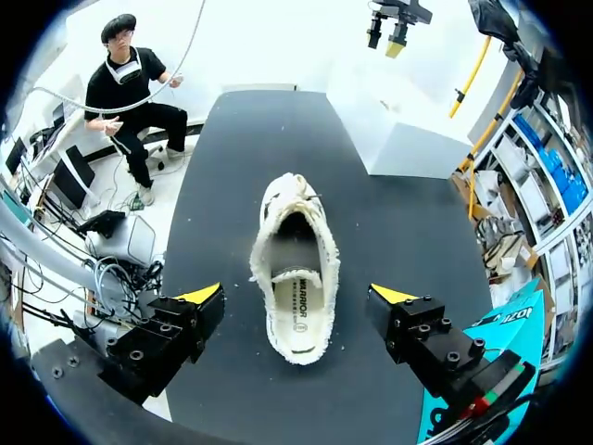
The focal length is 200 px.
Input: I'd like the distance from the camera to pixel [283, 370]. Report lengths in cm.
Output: 20.1 centimeters
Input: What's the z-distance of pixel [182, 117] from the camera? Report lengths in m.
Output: 1.008 meters
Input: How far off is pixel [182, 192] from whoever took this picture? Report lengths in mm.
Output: 320 millimeters
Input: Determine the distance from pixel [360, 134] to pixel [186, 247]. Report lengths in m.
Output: 0.413 meters
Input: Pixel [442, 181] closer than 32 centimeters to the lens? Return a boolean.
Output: False
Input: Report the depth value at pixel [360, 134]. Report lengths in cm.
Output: 39.6 centimeters
